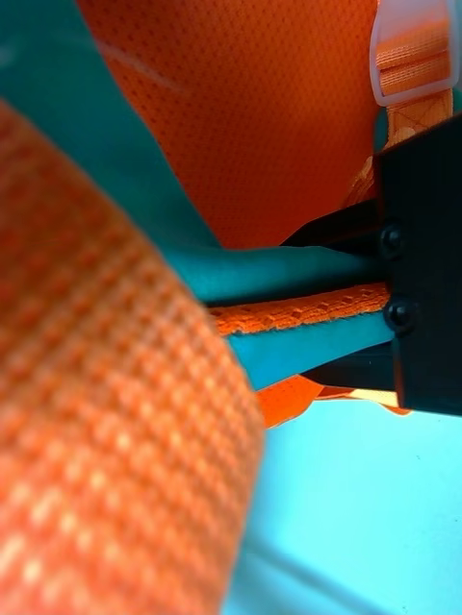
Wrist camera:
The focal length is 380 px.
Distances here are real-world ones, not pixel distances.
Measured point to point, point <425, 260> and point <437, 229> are 0.2 in apart.
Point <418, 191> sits 2.7 in from the camera.
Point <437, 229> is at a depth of 2.6 in.
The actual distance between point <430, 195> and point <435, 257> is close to 0.4 in.
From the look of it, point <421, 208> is 2.7 in from the camera.
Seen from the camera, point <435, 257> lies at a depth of 2.6 in.
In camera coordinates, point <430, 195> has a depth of 2.6 in.
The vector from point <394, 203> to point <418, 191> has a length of 0.2 in.
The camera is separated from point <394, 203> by 2.8 in.
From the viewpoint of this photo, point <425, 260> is 2.7 in away.
